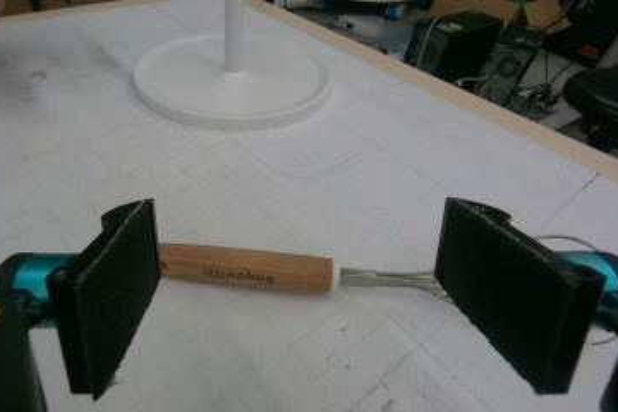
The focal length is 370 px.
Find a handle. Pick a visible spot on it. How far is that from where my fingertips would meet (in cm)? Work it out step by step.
Where the fingertips would meet: at (288, 227), depth ≈ 11.2 cm
Handle: at (273, 270), depth ≈ 19.9 cm
Forward = object depth - fingertip depth = 19.9 - 11.2 = 8.7 cm
Right of the fingertips ≈ -0.1 cm
Down from the fingertips ≈ 2.8 cm
Distance = √(forward² + right² + down²) = √(8.7² + (-0.1)² + 2.8²) = 9.1 cm
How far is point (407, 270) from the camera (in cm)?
22.0
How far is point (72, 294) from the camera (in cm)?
6.1
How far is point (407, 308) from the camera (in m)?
0.201
